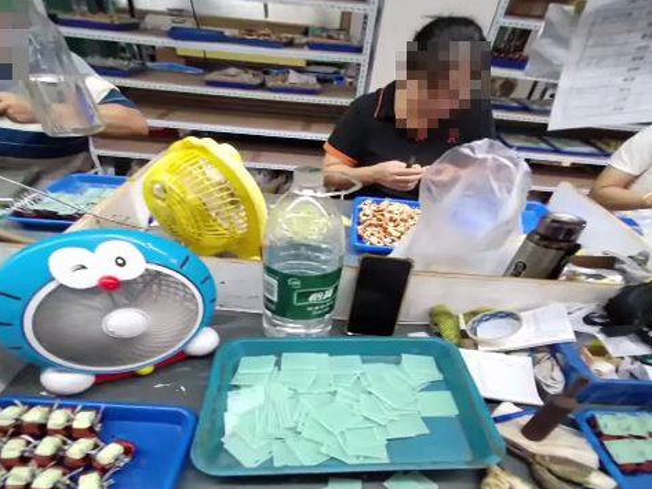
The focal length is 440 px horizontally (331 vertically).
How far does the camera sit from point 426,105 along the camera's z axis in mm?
1281

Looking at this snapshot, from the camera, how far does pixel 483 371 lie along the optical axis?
1.888 ft

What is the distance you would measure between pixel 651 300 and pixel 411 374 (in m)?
0.350

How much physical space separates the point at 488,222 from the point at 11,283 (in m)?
0.634

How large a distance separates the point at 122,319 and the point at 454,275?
45.6 cm

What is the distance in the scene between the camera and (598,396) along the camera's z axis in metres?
0.546

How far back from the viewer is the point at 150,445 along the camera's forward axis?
0.438m

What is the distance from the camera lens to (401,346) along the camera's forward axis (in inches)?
24.51

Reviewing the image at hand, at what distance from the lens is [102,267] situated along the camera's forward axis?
0.442 meters

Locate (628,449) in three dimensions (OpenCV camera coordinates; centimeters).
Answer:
(34.9, 30.8, 43.7)

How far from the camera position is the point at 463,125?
4.555 ft

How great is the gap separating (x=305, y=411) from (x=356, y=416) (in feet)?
0.204

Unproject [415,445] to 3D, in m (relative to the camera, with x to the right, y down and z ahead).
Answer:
(0.103, 0.303, 0.442)

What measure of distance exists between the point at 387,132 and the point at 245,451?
1129 millimetres

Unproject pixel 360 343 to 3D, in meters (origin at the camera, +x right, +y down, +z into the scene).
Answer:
(0.051, 0.192, 0.609)

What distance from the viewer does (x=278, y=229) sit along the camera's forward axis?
0.541 m

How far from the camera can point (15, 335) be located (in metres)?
0.430
